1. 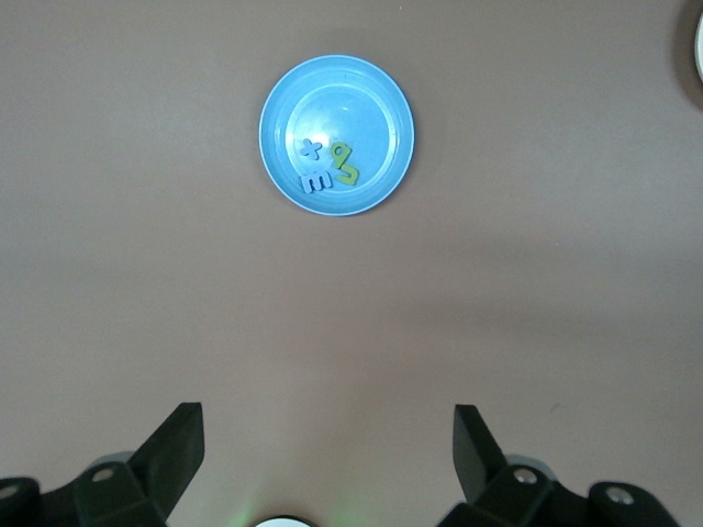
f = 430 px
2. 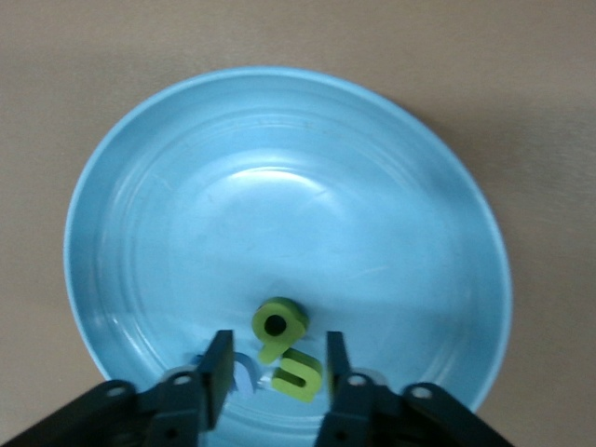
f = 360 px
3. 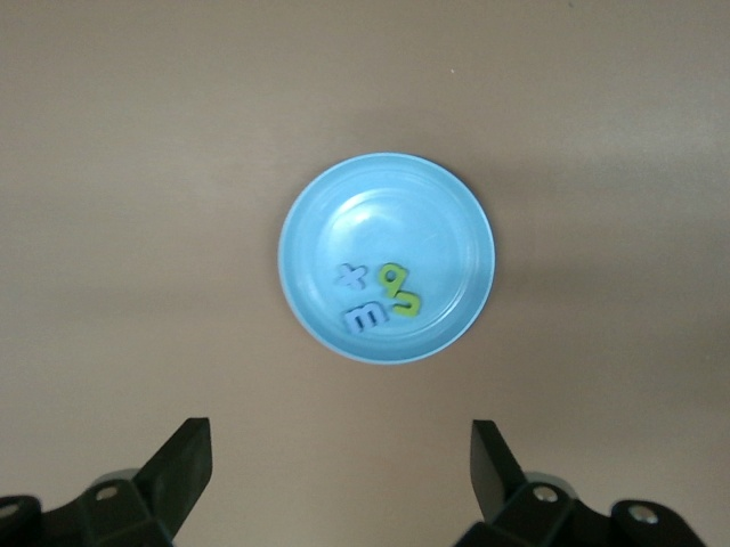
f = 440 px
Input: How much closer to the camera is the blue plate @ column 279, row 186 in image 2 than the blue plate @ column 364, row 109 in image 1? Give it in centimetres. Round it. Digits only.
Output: 39
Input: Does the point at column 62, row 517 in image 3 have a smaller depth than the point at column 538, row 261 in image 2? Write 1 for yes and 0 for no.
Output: 1
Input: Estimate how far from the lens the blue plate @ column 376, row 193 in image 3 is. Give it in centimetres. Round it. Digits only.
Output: 41
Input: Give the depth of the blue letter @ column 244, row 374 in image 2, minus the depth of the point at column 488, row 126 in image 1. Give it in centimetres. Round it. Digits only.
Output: -37
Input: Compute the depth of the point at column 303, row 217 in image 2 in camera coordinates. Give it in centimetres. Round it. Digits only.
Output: 16
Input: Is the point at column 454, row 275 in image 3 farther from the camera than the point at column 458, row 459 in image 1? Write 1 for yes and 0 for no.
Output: 1
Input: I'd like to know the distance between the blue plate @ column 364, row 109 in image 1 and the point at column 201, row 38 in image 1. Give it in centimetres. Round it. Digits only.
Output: 23
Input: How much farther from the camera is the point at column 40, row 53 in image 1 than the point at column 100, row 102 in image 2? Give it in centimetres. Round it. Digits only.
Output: 38
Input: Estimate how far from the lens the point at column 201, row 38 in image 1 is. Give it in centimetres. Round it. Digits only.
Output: 55
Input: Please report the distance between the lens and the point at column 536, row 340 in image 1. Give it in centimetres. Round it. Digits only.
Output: 62
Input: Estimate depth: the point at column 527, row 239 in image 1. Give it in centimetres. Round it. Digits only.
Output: 59
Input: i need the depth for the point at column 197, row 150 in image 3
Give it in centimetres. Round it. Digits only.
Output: 42
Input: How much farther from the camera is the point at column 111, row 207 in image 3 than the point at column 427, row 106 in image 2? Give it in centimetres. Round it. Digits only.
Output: 29
